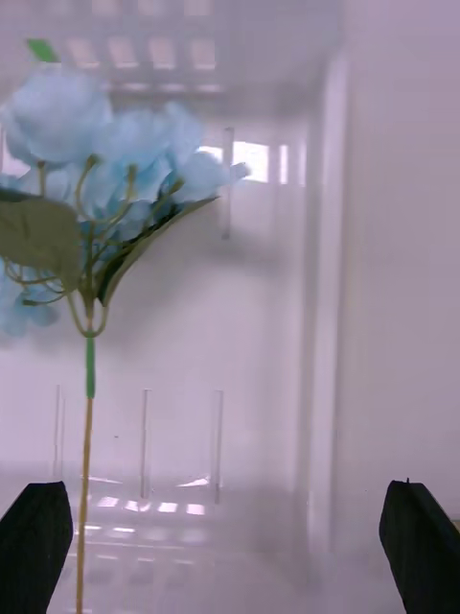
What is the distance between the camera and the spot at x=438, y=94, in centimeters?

About 25.6 cm.

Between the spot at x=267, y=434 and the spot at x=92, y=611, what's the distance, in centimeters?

It comes to 14.0 cm.

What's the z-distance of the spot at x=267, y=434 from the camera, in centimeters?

It's roughly 25.3 cm from the lens.

